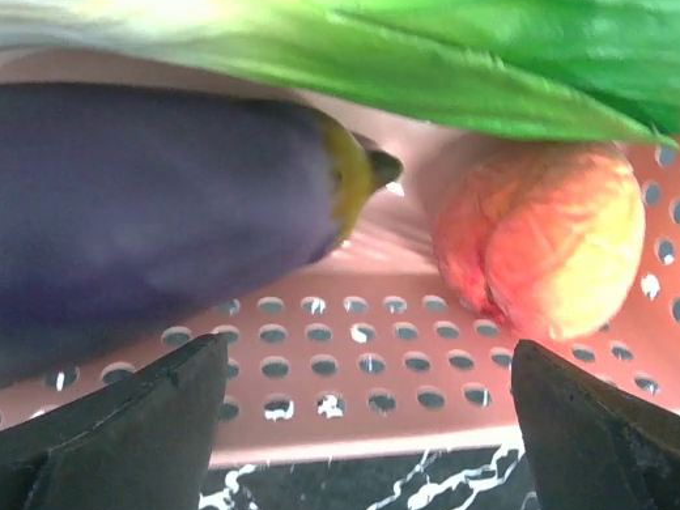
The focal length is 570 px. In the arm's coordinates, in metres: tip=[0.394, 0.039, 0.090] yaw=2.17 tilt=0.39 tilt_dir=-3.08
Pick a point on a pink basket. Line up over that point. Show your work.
Pink basket: pixel (368, 370)
Going straight down, the gripper lands at: (328, 230)
Error right in the image ≈ 0.003 m
Error up in the image ≈ -0.022 m
Image right, in the arm's axes = (cos(yaw), sin(yaw)) = (cos(2.17), sin(2.17)) = (-0.564, 0.826)
Image up, in the arm's axes = (-sin(yaw), cos(yaw)) = (-0.826, -0.564)
Move = error right * image right + error up * image up = 0.003 * (-0.564, 0.826) + (-0.022) * (-0.826, -0.564) = (0.016, 0.015) m
Goal = tip + move = (0.394, 0.039) + (0.016, 0.015) = (0.410, 0.054) m
Length of the move = sqrt(0.016^2 + 0.015^2) = 0.022 m
Already lined up (within 0.02 m)? 0.022 >= 0.02, so no
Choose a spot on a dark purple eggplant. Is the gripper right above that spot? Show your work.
Dark purple eggplant: pixel (60, 213)
Going straight down, the gripper lands at: (328, 230)
Error right in the image ≈ -0.065 m
Error up in the image ≈ 0.043 m
Image right, in the arm's axes = (cos(yaw), sin(yaw)) = (cos(2.17), sin(2.17)) = (-0.564, 0.826)
Image up, in the arm's axes = (-sin(yaw), cos(yaw)) = (-0.826, -0.564)
Move = error right * image right + error up * image up = -0.065 * (-0.564, 0.826) + 0.043 * (-0.826, -0.564) = (0.001, -0.078) m
Goal = tip + move = (0.394, 0.039) + (0.001, -0.078) = (0.395, -0.039) m
Length of the move = sqrt(0.001^2 + (-0.078)^2) = 0.078 m
Lined up (within 0.02 m)? 0.078 >= 0.02, so no
